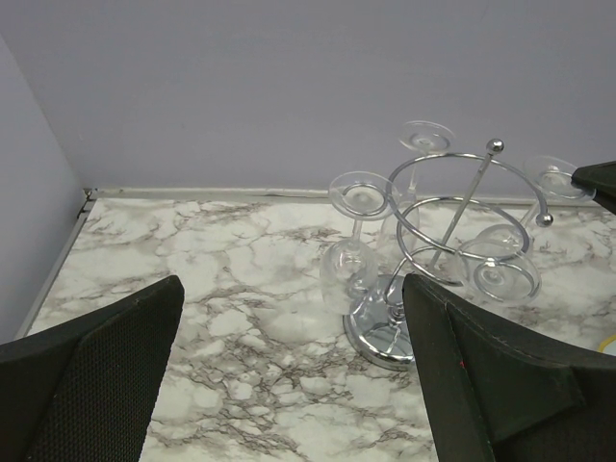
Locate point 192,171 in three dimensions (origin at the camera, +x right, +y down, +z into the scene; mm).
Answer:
(-219, -118, 690)

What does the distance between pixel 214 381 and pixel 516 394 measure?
45.7cm

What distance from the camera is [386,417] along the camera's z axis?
17.88 inches

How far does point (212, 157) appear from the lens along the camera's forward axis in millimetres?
668

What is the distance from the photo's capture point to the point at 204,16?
1.639ft

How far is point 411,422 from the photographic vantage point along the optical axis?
452mm

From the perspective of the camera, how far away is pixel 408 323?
0.144 meters

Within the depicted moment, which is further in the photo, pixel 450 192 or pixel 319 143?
pixel 450 192

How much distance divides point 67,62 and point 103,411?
0.613 m

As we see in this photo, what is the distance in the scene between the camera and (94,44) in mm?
521

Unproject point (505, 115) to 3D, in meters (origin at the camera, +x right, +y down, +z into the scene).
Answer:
(0.324, -0.200, 0.623)

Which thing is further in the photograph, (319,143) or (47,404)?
(319,143)

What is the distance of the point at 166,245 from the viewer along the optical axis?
0.610m

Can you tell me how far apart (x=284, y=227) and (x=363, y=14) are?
34.1 centimetres

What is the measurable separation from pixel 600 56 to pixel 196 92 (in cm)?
60.7

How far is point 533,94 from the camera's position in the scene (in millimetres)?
597

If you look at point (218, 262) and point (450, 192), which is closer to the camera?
point (218, 262)
